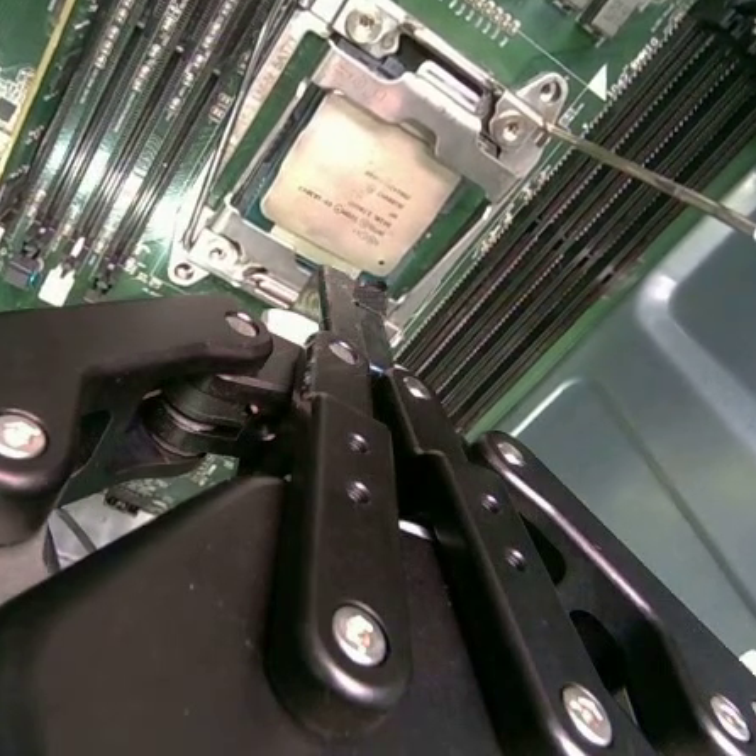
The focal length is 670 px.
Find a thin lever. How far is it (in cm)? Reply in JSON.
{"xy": [653, 177], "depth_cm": 13.4}
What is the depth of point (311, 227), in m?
0.182
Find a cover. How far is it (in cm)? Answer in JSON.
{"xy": [414, 94], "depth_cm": 16.3}
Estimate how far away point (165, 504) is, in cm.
24.4
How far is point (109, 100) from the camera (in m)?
0.167
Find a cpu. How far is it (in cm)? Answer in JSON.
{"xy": [363, 195], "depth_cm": 17.7}
